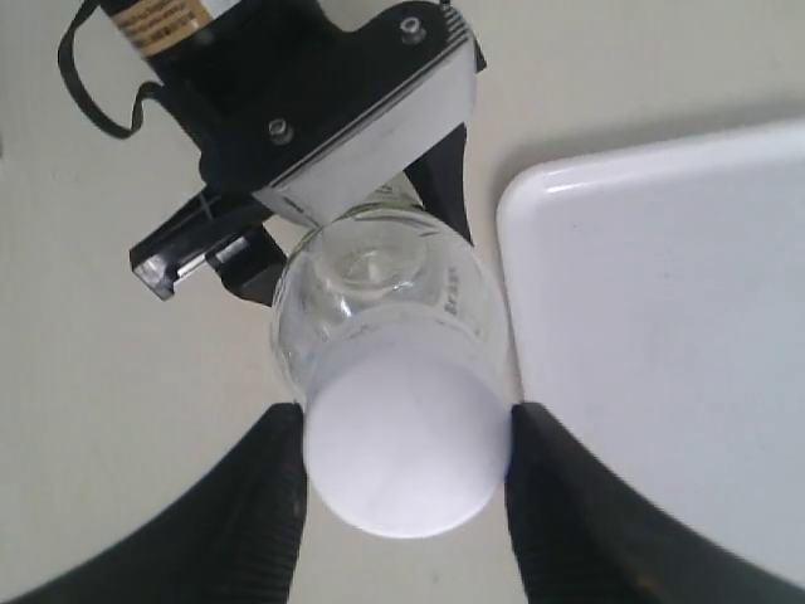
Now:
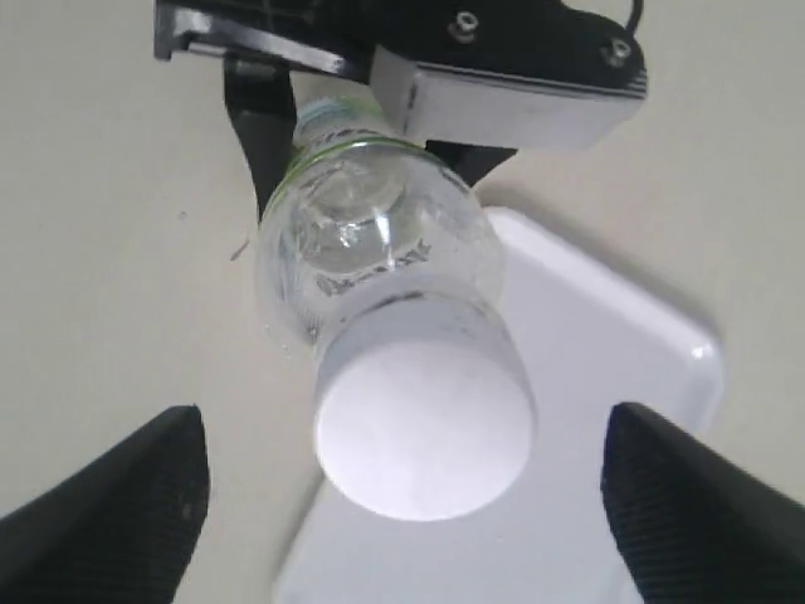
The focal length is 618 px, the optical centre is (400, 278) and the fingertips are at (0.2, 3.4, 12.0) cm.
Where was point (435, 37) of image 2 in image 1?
[265, 157]
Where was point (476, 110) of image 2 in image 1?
[348, 169]
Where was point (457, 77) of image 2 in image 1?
[306, 167]
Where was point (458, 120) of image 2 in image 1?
[344, 187]
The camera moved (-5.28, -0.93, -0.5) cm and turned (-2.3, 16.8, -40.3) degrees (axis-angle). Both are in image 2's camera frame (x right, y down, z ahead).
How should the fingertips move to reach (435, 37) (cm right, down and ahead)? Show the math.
Match in image 1: (265, 157)
Lens distortion: small
Without the rotation = (265, 157) rotated by (2.3, -16.8, 40.3) degrees = (207, -9)
Shift in x = 207 − 435 = -228 px
Pixels from centre = 207 − 400 = -193 px
Depth = (focal length × move right − pixels from centre × move ahead) ÷ shift = (618 × (-5.28) − (-193) × (-0.5)) ÷ (-228) = (-3263.04 − 96.5) ÷ (-228) = -3359.54 ÷ (-228) = 14.7 cm
Right of the camera = (x − centre x) × depth ÷ focal length = (435 − 400) × 14.7 ÷ 618 = 0.8 cm
Down from the camera = (y − centre y) × depth ÷ focal length = (37 − 278) × 14.7 ÷ 618 = -5.7 cm
Offset = (right, down, depth) − fingertips = (0.8, -5.7, 14.7) − (0.2, 3.4, 12.0) = (0.6, -9.1, 2.7) cm
Between the fingers? no
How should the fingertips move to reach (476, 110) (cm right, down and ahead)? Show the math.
Match in image 1: (348, 169)
Lens distortion: small
Without the rotation = (348, 169) rotated by (2.3, -16.8, 40.3) degrees = (270, 67)
Shift in x = 270 − 476 = -206 px
Pixels from centre = 270 − 400 = -130 px
Depth = (focal length × move right − pixels from centre × move ahead) ÷ shift = (618 × (-5.28) − (-130) × (-0.5)) ÷ (-206) = (-3263.04 − 65) ÷ (-206) = -3328.04 ÷ (-206) = 16.2 cm
Right of the camera = (x − centre x) × depth ÷ focal length = (476 − 400) × 16.2 ÷ 618 = 2.0 cm
Down from the camera = (y − centre y) × depth ÷ focal length = (110 − 278) × 16.2 ÷ 618 = -4.4 cm
Offset = (right, down, depth) − fingertips = (2.0, -4.4, 16.2) − (0.2, 3.4, 12.0) = (1.8, -7.8, 4.2) cm
Between the fingers? no
